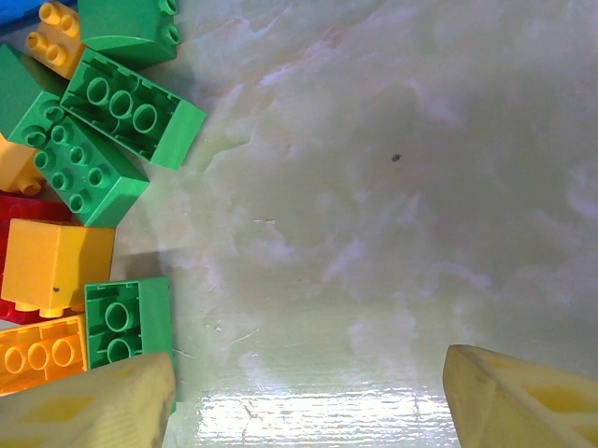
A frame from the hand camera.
sensor-to-green lego @ (126, 316) distance ... 15.9 centimeters
point (380, 359) depth from viewpoint ... 14.7 centimeters
point (215, 174) distance from lens ... 17.4 centimeters
depth of point (528, 315) ... 13.2 centimeters
camera range to point (24, 330) ... 17.7 centimeters
point (289, 405) observed depth ... 15.8 centimeters
line length point (31, 354) to the green lego @ (126, 316) ... 6.1 centimeters
lens-to-point (31, 354) distance ... 17.5 centimeters
